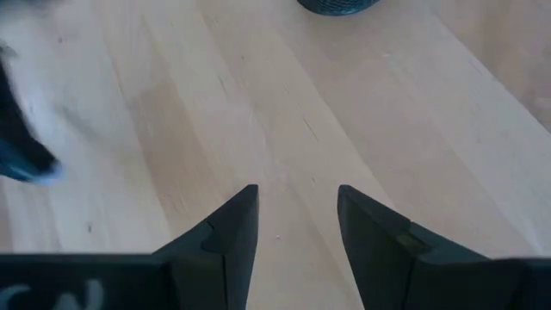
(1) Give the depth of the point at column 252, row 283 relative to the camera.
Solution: 18.5 cm.
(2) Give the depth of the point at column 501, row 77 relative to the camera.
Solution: 17.3 cm.
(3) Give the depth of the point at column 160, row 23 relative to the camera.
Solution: 26.4 cm.
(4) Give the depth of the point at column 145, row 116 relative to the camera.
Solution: 24.3 cm.
